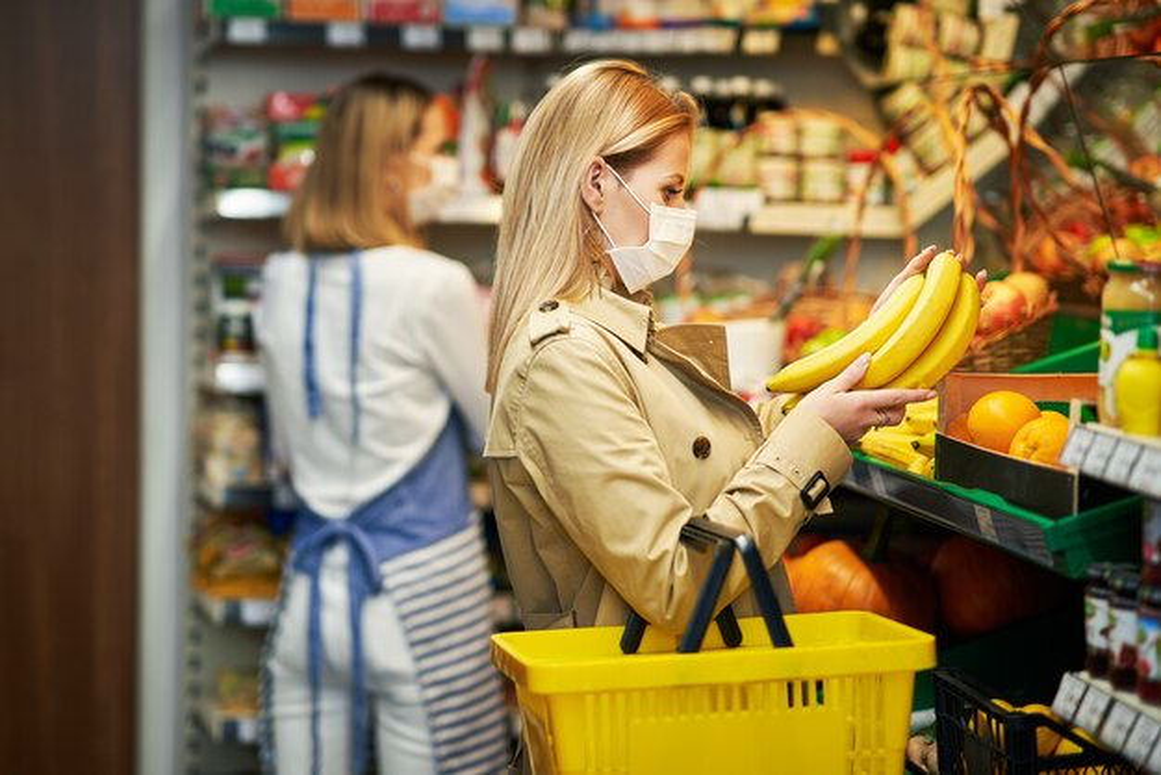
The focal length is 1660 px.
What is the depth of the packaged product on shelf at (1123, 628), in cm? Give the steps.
Edges: (1126, 566), (1122, 689)
Real size ≈ 13.0 cm
Apparent size = sqrt((1126 - 1122)^2 + (689 - 566)^2) = 123 px
Distance from the camera = focal length * real size / apparent size = 1660 * 13.0 / 123 = 175.4 cm
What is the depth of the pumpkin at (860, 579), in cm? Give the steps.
Edges: (786, 570), (934, 593)
Real size ≈ 26.1 cm
Apparent size = sqrt((934 - 786)^2 + (593 - 570)^2) = 150 px
Distance from the camera = focal length * real size / apparent size = 1660 * 26.1 / 150 = 288.8 cm
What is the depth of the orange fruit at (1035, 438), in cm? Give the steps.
Edges: (1050, 410), (1031, 462)
Real size ≈ 6.9 cm
Apparent size = sqrt((1050 - 1031)^2 + (462 - 410)^2) = 55 px
Distance from the camera = focal length * real size / apparent size = 1660 * 6.9 / 55 = 208.3 cm
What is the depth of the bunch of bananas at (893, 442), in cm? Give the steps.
Edges: (931, 398), (931, 477)
Real size ≈ 12.4 cm
Apparent size = 477 - 398 = 79 px
Distance from the camera = focal length * real size / apparent size = 1660 * 12.4 / 79 = 260.6 cm
